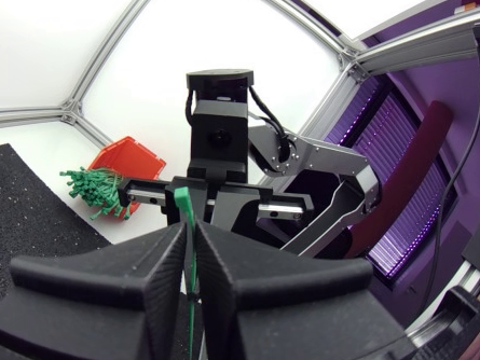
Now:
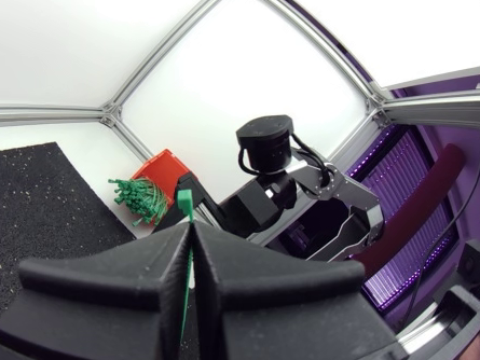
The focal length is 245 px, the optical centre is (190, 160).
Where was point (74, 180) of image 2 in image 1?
[28, 179]
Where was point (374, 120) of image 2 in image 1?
[350, 75]
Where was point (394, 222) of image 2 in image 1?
[389, 187]
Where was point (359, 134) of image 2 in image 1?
[336, 92]
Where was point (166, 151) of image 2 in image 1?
[128, 138]
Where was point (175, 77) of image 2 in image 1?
[130, 62]
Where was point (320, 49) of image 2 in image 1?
[280, 9]
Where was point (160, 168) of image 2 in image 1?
[120, 156]
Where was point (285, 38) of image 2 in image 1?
[240, 4]
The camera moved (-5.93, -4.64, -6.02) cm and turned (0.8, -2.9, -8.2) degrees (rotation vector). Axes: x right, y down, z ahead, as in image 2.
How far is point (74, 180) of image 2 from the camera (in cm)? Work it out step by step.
Match in image 1: (28, 179)
Lens distortion: too large to triangulate
Depth by eye ≈ 51.1 cm
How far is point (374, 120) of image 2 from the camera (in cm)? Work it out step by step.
Match in image 1: (350, 75)
Lens distortion: too large to triangulate
Depth by eye ≈ 66.8 cm
